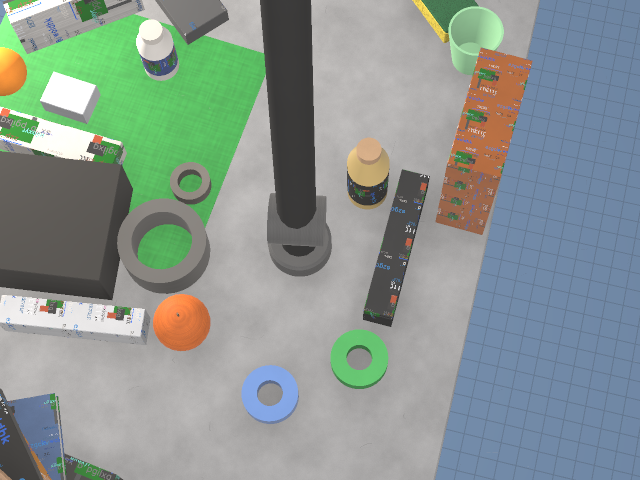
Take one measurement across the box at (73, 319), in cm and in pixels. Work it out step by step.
Real span ≈ 4.5 cm
Edge pixels: (72, 337), (76, 302)
Apparent span = √((76 − 72)² + (337 − 302)²) = 35 px
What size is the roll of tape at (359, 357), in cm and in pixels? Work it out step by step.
Real span ≈ 7.4 cm
Edge pixels: (359, 329), (359, 388)
Apparent span = 388 − 329 = 59 px
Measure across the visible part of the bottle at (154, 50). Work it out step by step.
Real span ≈ 4.4 cm
Edge pixels: (140, 54), (173, 45)
Apparent span = √((173 − 140)² + (54 − 45)²) = 34 px
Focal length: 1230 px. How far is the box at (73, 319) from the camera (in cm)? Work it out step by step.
Distance from the camera = focal length × real span / apparent span = 1230 × 4.5 / 35 = 158.1 cm
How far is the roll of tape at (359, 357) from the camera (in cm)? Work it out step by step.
Distance from the camera = focal length × real span / apparent span = 1230 × 7.4 / 59 = 154.3 cm
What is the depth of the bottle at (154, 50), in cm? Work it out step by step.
Distance from the camera = focal length × real span / apparent span = 1230 × 4.4 / 34 = 159.2 cm
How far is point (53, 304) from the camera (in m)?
1.523
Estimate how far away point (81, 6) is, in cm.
162.9
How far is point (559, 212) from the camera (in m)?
2.498
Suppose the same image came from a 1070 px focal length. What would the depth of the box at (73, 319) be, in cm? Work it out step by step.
Distance from the camera = focal length × real span / apparent span = 1070 × 4.5 / 35 = 137.6 cm
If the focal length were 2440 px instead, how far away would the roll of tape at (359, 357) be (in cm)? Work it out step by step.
Distance from the camera = focal length × real span / apparent span = 2440 × 7.4 / 59 = 306.0 cm
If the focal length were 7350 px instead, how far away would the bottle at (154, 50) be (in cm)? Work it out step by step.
Distance from the camera = focal length × real span / apparent span = 7350 × 4.4 / 34 = 951.2 cm
